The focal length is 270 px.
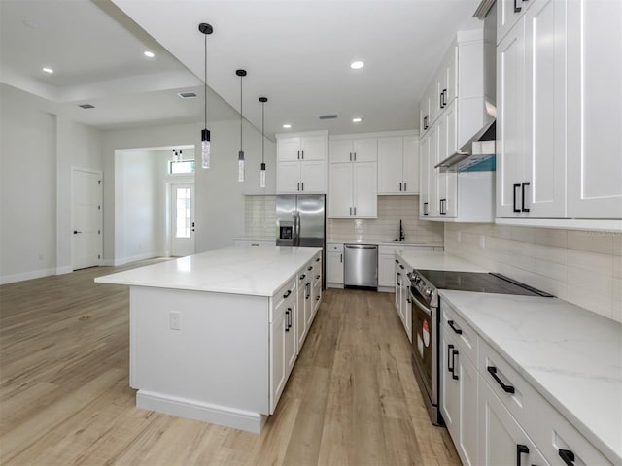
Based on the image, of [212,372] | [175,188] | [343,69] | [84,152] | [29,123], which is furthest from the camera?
[175,188]

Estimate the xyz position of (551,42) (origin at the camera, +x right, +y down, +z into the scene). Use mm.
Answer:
(1028, -816, 1156)

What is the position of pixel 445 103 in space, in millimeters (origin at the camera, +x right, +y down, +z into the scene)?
(1190, -1147, 2393)

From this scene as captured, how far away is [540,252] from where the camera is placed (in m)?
1.74

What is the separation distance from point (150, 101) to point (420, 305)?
5.30 m

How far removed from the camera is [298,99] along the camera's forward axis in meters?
3.46

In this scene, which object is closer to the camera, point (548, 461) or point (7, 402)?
point (548, 461)

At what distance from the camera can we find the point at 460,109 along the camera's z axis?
7.05 feet

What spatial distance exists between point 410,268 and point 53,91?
6535mm

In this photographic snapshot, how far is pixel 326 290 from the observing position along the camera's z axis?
4.83m

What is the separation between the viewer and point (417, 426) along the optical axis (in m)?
1.75

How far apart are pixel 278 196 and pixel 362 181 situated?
155 cm

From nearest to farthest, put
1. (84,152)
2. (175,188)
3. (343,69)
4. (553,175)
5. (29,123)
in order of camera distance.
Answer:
(553,175) < (343,69) < (29,123) < (84,152) < (175,188)

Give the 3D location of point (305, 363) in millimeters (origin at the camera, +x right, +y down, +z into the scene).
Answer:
(-49, 1197, 2479)

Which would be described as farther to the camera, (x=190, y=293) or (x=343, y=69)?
(x=343, y=69)

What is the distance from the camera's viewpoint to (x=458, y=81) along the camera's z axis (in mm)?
2152

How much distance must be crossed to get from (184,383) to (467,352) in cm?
174

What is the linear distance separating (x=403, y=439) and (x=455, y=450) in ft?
0.93

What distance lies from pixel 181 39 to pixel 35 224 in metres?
5.55

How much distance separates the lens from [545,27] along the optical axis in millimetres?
1193

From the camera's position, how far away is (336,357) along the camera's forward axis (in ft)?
8.49

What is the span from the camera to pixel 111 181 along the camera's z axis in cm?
673
